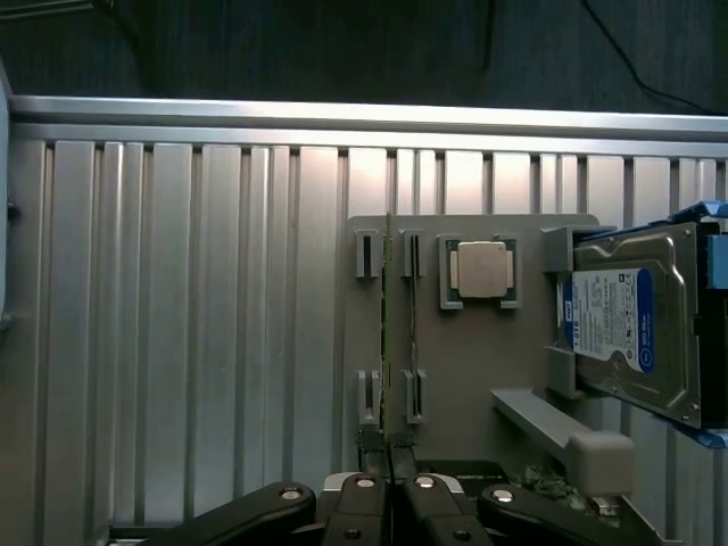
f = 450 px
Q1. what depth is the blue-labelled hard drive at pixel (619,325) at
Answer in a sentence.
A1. As far as I can tell, the blue-labelled hard drive at pixel (619,325) is 27.2 centimetres from the camera.

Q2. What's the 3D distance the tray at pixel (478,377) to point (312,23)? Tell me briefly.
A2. Straight-line distance, the tray at pixel (478,377) to point (312,23): 118.8 centimetres.

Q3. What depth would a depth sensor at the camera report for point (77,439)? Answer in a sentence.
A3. The depth at point (77,439) is 35.7 centimetres.

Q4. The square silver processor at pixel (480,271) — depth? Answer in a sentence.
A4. Relative to the camera, the square silver processor at pixel (480,271) sits at a depth of 34.6 centimetres.

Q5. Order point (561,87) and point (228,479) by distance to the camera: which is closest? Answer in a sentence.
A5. For point (561,87) versus point (228,479), closer to the camera is point (228,479).

